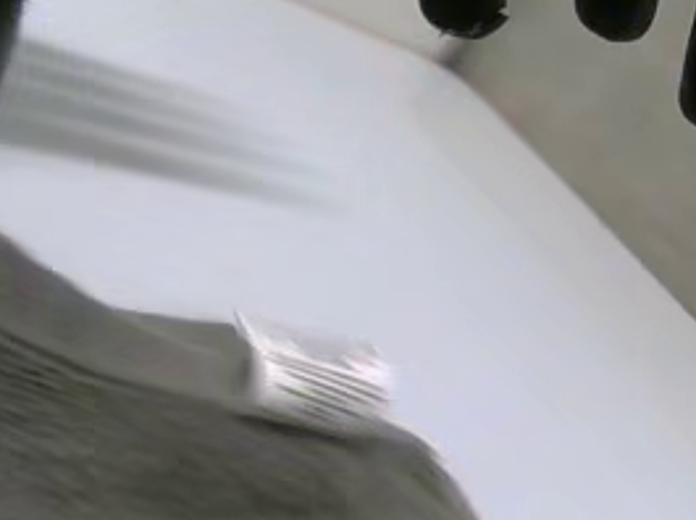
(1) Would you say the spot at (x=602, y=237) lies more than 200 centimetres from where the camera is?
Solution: Nope
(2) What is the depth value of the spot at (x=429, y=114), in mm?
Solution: 774 millimetres
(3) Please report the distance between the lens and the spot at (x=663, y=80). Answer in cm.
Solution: 77.3 centimetres
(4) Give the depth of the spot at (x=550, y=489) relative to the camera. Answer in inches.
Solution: 17.1 inches
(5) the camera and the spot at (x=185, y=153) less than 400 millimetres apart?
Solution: Nope
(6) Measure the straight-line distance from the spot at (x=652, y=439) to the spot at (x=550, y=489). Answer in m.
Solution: 0.116 metres
